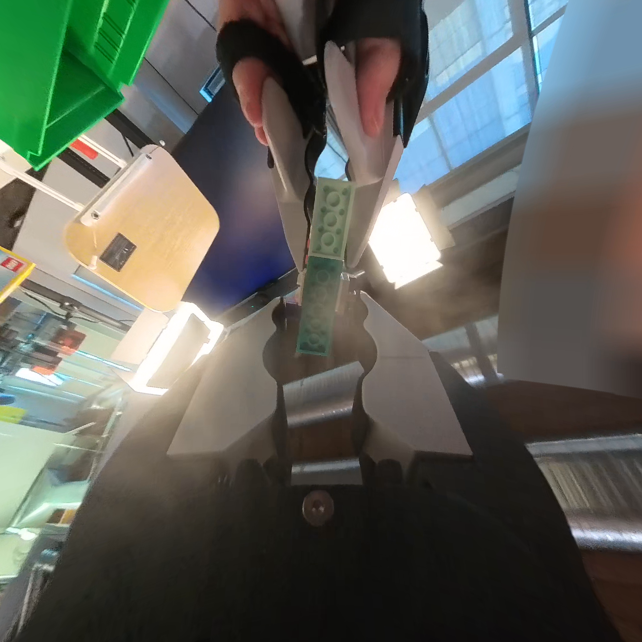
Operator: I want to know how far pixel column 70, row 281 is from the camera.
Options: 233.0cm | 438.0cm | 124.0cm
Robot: 438.0cm
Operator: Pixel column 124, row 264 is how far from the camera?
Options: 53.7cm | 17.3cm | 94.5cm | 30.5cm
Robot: 53.7cm
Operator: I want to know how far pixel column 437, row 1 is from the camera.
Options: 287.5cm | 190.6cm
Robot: 190.6cm
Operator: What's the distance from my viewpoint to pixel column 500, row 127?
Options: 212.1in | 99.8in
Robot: 99.8in
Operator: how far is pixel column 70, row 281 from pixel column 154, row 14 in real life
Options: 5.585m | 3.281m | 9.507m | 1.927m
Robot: 5.585m
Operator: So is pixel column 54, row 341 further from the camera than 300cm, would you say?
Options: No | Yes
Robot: Yes
